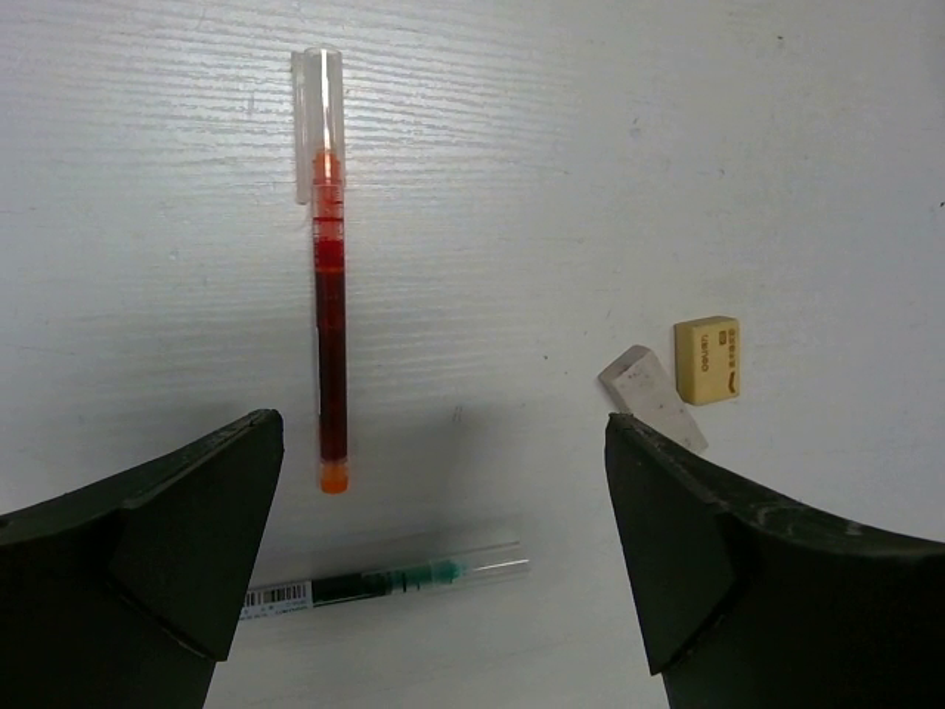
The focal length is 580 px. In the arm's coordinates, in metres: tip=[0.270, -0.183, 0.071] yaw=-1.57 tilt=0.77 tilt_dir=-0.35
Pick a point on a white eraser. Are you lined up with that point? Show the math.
White eraser: at (638, 383)
Where the gripper would land if lowered straight down: (394, 379)
Offset right in the image ≈ 0.091 m
Offset up in the image ≈ -0.005 m
Image right, in the arm's axes = (cos(yaw), sin(yaw)) = (cos(-1.57), sin(-1.57)) = (0.001, -1.000)
Image up, in the arm's axes = (-sin(yaw), cos(yaw)) = (1.000, 0.001)
Move = offset right * image right + offset up * image up = 0.091 * (0.001, -1.000) + (-0.005) * (1.000, 0.001) = (-0.005, -0.091) m
Goal = tip + move = (0.270, -0.183) + (-0.005, -0.091) = (0.265, -0.274) m
Distance to move = sqrt((-0.005)^2 + (-0.091)^2) = 0.091 m
Lined up (within 0.02 m)? 0.091 >= 0.02, so no
